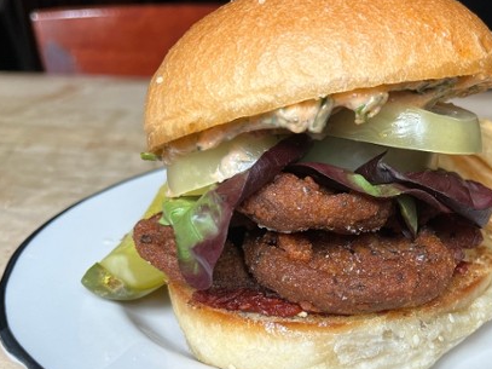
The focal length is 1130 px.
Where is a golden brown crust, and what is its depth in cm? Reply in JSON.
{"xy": [316, 48], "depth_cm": 35.4}
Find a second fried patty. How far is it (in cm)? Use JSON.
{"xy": [349, 269], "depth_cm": 36.7}
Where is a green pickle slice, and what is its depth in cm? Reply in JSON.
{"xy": [126, 266], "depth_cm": 40.7}
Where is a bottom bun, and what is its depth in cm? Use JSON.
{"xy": [345, 335], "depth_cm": 36.6}
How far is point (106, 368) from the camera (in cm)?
35.0
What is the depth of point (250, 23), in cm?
36.7
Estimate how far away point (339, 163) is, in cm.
38.0
